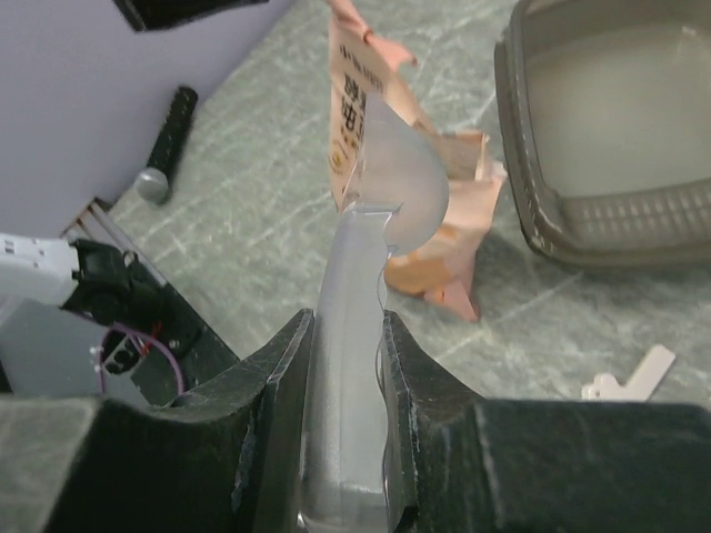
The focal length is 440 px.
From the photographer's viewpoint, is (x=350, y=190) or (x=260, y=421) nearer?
(x=260, y=421)

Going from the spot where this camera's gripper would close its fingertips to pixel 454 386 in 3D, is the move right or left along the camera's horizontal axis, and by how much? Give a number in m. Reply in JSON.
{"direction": "right", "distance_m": 0.023}

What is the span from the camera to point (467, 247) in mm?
391

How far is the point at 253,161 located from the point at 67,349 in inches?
16.18

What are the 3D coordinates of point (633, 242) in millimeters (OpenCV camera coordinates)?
(241, -19, 386)

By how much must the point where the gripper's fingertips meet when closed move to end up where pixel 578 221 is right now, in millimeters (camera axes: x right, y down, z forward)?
(207, -59, 260)

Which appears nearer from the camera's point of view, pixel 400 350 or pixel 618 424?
pixel 618 424

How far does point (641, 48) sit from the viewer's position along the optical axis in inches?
21.16

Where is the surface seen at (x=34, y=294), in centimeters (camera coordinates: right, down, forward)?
(-36.6, 3.4, 48.1)

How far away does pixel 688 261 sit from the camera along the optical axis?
37.5 cm

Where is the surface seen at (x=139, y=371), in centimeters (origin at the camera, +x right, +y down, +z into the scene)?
(-31.3, 15.0, 60.5)

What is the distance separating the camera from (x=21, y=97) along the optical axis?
0.641m

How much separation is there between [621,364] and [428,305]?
0.201m

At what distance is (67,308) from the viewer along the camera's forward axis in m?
0.510

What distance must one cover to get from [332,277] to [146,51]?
2.505 ft

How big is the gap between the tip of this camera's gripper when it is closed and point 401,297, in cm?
37.7

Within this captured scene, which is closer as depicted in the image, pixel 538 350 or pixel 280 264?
pixel 538 350

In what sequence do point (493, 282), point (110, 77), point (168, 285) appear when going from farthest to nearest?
1. point (110, 77)
2. point (168, 285)
3. point (493, 282)

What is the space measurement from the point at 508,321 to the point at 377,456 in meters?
0.376

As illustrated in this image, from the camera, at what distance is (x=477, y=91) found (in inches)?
23.70

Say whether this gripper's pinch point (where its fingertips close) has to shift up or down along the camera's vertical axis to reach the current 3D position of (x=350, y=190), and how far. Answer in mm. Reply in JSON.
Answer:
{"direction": "up", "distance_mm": 50}

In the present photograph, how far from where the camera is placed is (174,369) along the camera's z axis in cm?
58.0

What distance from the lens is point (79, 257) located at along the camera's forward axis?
1.680 ft

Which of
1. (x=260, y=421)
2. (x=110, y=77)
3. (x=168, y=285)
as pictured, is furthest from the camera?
(x=110, y=77)

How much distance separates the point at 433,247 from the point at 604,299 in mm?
201

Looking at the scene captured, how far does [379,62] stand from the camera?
12.57 inches

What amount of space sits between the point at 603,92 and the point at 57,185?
2.780 ft
